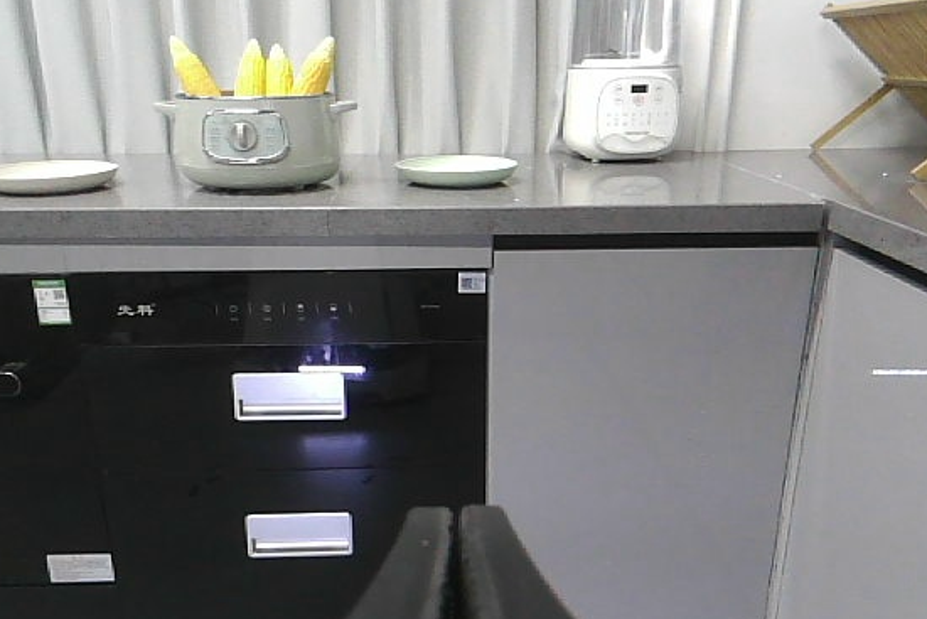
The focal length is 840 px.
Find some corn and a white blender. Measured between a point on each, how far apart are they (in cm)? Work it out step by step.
Corn: pixel (317, 66), depth ~ 125.1 cm
White blender: pixel (621, 100), depth ~ 150.5 cm
Offset across the image ~ 50.0 cm
Depth offset = 150.5 - 125.1 = 25.4 cm
Straight-line distance = sqrt(offset across the image**2 + depth offset**2) = sqrt(50.0**2 + 25.4**2) = 56.1 cm
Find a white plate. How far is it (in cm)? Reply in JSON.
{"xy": [51, 176], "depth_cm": 132.6}
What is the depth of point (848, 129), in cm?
172.2
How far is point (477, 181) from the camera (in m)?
1.274
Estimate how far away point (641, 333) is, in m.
1.215
